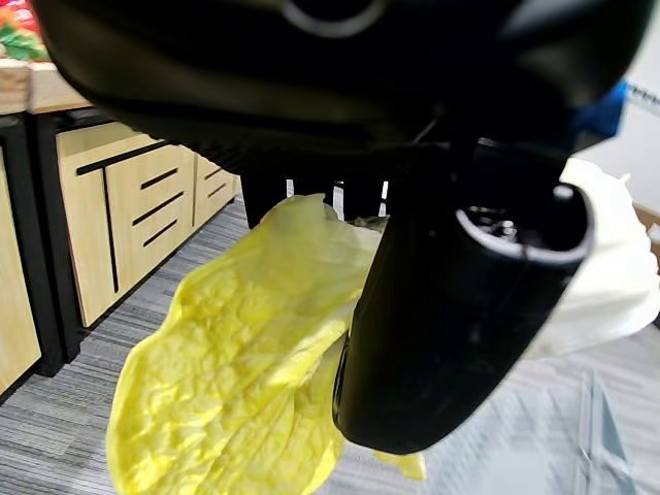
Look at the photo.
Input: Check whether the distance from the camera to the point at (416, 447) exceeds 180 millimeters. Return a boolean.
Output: false
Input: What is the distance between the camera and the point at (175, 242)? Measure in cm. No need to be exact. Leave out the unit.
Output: 127
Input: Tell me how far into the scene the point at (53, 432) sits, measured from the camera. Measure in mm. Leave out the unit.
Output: 716
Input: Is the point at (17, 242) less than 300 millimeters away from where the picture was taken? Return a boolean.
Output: false
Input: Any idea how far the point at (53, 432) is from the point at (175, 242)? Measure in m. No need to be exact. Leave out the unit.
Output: 0.73
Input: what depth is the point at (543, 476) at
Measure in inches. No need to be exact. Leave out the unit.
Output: 40
